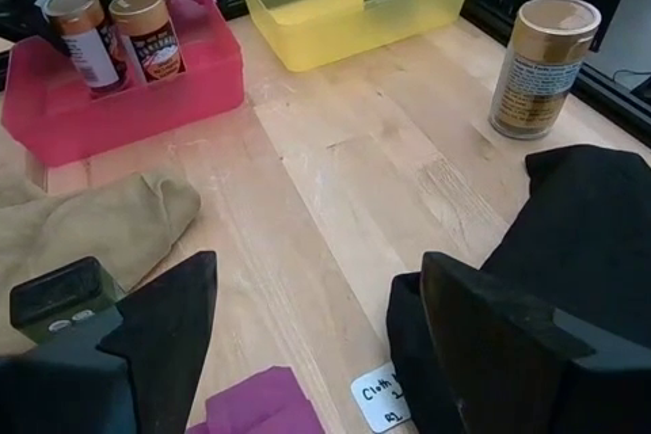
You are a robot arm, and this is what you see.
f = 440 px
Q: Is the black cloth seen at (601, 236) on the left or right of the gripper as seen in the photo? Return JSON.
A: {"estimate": "right"}
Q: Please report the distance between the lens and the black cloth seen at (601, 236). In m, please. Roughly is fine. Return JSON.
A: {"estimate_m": 0.29}
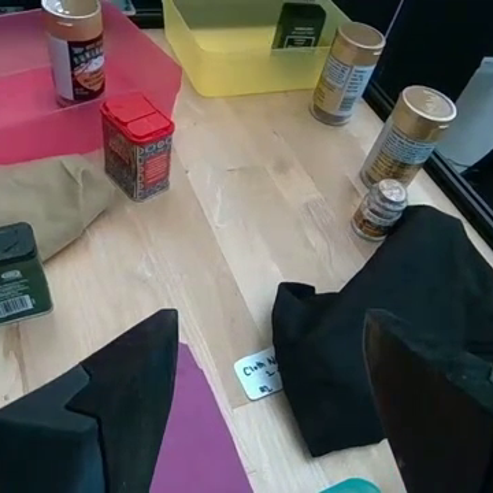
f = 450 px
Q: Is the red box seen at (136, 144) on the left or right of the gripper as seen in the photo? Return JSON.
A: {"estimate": "left"}
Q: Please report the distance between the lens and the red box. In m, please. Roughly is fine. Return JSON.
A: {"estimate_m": 0.39}
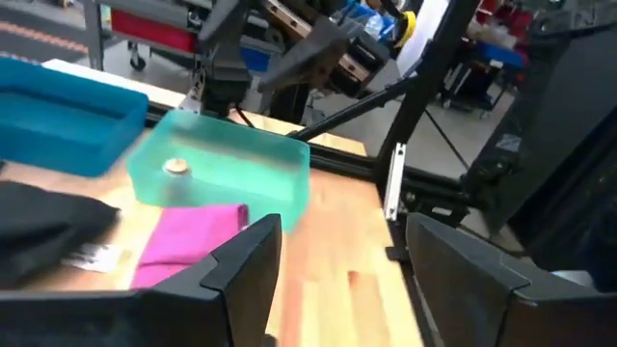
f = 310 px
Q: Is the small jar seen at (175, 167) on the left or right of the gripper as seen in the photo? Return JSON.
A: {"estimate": "left"}
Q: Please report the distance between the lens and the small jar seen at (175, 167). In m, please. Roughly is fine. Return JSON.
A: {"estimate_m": 0.44}
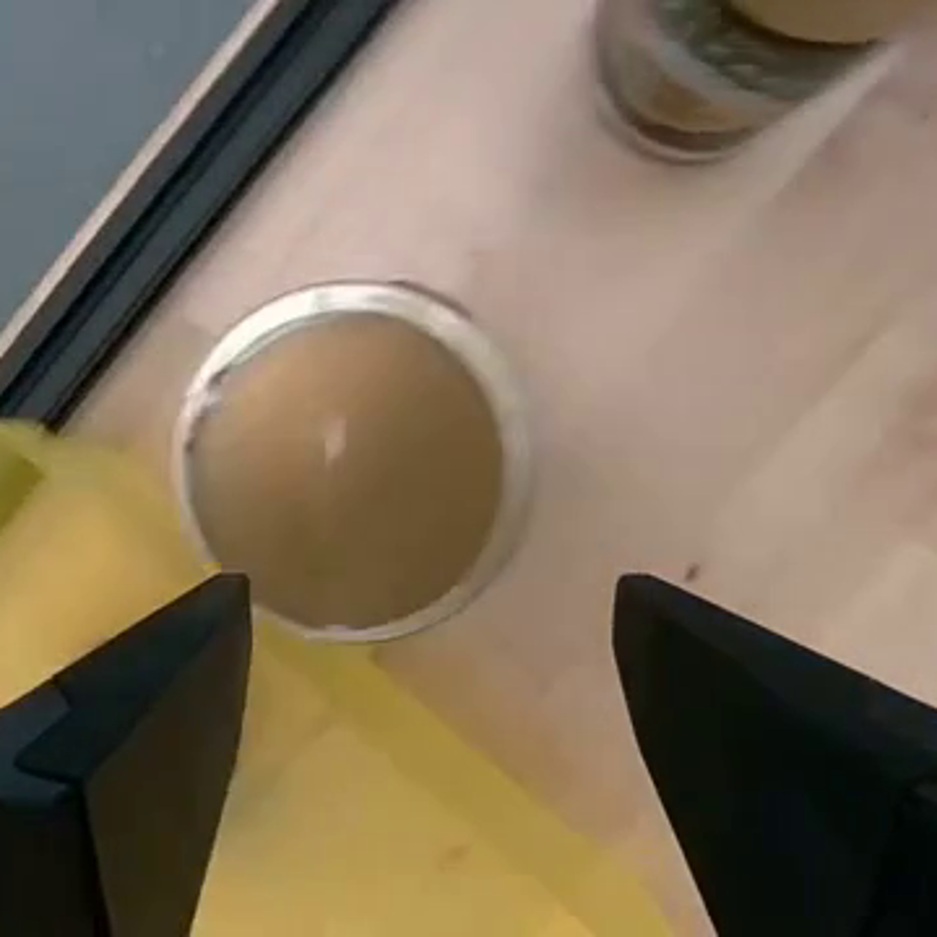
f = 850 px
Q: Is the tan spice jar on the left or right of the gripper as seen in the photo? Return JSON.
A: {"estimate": "left"}
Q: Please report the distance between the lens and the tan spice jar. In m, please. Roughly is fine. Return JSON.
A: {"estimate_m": 0.13}
